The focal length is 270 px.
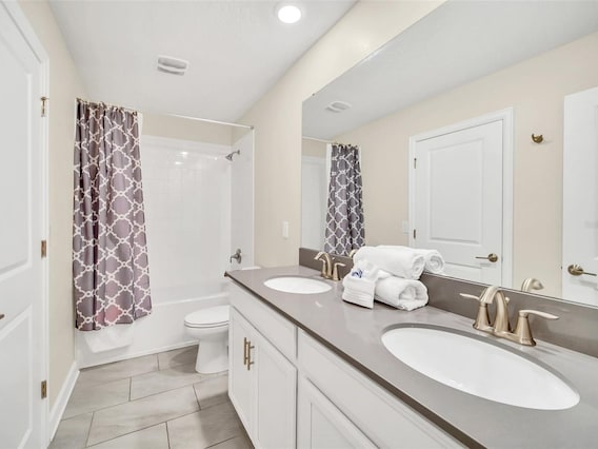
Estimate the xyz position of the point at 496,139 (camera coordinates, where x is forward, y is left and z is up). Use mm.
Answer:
(950, -661, 285)

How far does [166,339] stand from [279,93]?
8.11 ft

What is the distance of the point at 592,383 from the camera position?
0.61m

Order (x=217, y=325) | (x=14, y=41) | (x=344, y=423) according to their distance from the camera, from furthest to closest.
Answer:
1. (x=217, y=325)
2. (x=14, y=41)
3. (x=344, y=423)

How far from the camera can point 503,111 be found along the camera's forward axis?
0.92 m

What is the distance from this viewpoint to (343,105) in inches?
63.2

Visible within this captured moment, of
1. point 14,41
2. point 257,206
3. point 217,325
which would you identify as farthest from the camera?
point 257,206

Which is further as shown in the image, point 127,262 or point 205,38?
point 127,262

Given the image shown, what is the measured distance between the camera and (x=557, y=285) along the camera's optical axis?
0.82m

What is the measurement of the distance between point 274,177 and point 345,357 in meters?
1.80

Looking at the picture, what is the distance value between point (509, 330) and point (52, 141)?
225 centimetres

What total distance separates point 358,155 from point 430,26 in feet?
1.98

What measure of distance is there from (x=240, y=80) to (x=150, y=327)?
2348 millimetres

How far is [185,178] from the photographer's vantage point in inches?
122

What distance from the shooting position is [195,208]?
10.3ft

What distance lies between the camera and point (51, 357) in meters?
1.48

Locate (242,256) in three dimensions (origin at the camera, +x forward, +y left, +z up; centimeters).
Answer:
(299, 64, -36)

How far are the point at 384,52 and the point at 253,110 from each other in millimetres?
1672

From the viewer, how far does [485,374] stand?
30.4 inches

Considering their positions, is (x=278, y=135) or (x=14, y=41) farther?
(x=278, y=135)

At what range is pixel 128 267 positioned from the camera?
2.19 m

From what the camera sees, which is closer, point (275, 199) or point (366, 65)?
point (366, 65)

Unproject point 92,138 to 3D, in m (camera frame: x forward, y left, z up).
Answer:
(2.04, 1.63, 0.67)
